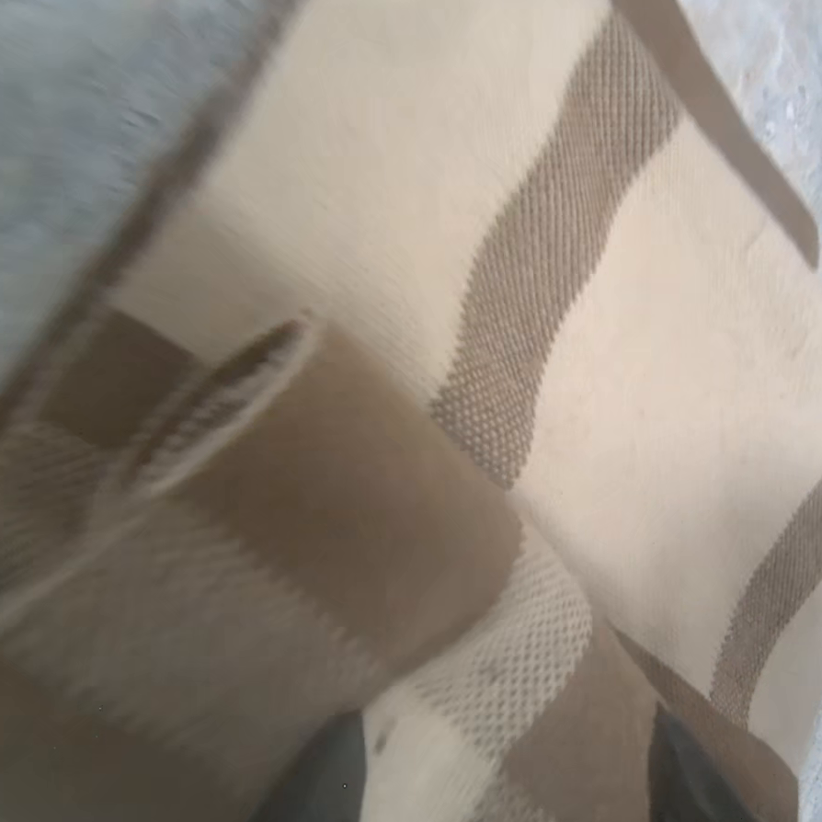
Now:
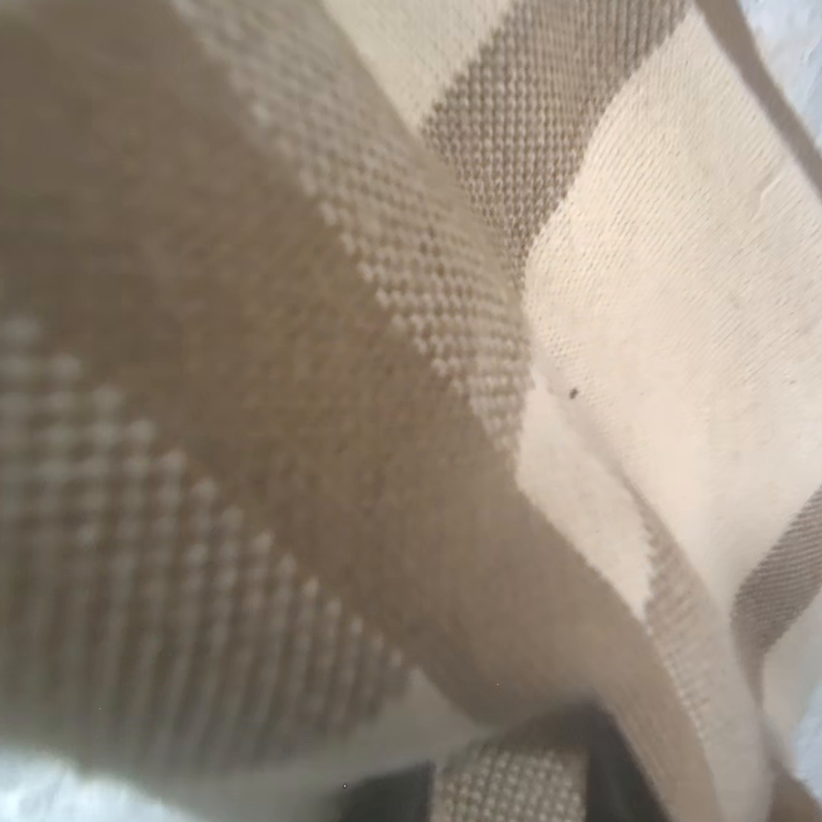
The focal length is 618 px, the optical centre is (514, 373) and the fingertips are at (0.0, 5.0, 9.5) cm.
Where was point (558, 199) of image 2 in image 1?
[589, 272]
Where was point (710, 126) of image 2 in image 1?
[703, 203]
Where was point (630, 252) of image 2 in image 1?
[646, 306]
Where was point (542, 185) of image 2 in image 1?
[577, 263]
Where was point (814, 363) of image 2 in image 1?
[801, 380]
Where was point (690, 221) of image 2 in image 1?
[692, 277]
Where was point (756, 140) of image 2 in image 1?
[741, 209]
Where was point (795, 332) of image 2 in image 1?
[784, 356]
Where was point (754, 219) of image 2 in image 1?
[744, 270]
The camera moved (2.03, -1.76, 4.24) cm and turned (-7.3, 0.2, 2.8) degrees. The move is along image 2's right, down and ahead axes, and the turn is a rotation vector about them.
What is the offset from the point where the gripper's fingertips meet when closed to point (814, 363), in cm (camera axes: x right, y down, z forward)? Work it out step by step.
Same point in image 1: (801, 380)
Lens distortion: small, but non-square pixels can throw off triangulation
Depth ≈ 20.4 cm
Right of the camera = (x - centre x) × depth / focal length = (814 - 514) × 20.4 / 618 = 9.9 cm
Down from the camera = (y - centre y) × depth / focal length = (363 - 373) × 20.4 / 618 = -0.3 cm
From the fingertips = (right, down, depth) - fingertips = (9.9, -0.3, 20.4) - (0.0, 5.0, 9.5) = (9.9, -5.3, 10.9) cm
Between the fingers? no
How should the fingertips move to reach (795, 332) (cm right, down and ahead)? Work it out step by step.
Same point in image 1: (784, 356)
Lens distortion: small, but non-square pixels can throw off triangulation
Depth ≈ 19.5 cm
Right of the camera = (x - centre x) × depth / focal length = (795 - 514) × 19.5 / 618 = 8.9 cm
Down from the camera = (y - centre y) × depth / focal length = (332 - 373) × 19.5 / 618 = -1.3 cm
From the fingertips = (right, down, depth) - fingertips = (8.9, -1.3, 19.5) - (0.0, 5.0, 9.5) = (8.9, -6.3, 10.0) cm
Between the fingers? no
